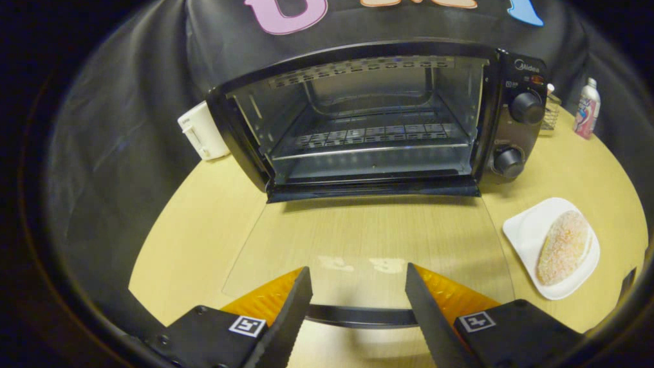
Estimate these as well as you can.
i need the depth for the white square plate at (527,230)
Approximately 14.7 centimetres
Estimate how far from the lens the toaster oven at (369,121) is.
Approximately 35.1 centimetres
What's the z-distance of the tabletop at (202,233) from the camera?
Approximately 29.5 centimetres
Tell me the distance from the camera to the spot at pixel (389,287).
Approximately 16.7 centimetres
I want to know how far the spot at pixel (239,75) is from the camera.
Approximately 16.3 centimetres
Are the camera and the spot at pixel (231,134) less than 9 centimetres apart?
No
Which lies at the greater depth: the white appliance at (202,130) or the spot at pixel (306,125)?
The white appliance at (202,130)
